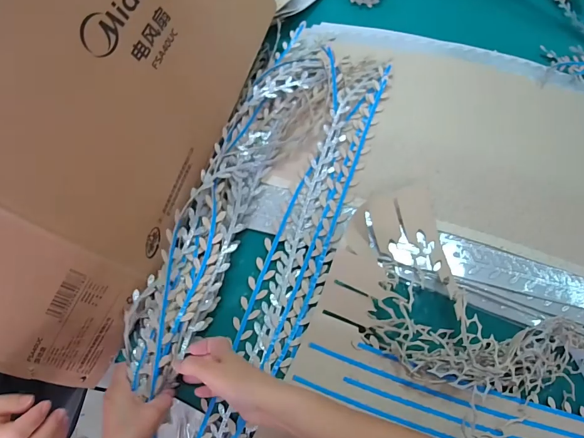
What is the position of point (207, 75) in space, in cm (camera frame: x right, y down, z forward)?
(-11.8, -21.1, 52.9)

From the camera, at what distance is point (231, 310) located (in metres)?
0.514

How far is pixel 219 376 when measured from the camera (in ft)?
1.190

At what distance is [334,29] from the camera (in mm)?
743

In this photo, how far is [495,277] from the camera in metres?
0.450

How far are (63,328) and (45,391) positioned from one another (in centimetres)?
38.2

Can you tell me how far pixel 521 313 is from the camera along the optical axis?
43.4cm

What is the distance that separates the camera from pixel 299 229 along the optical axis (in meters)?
0.542

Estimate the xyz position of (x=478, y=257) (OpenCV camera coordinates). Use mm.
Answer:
(251, 50, 469)

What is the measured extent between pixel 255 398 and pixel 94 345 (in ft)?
0.845

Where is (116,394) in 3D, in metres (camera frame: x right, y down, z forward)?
(-0.198, 0.211, 0.388)

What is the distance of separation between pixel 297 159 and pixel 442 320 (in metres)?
0.320

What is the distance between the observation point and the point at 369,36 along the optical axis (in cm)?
70.1

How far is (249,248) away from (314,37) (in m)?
0.465

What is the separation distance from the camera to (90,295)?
42.9 centimetres

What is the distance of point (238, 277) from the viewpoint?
534 mm
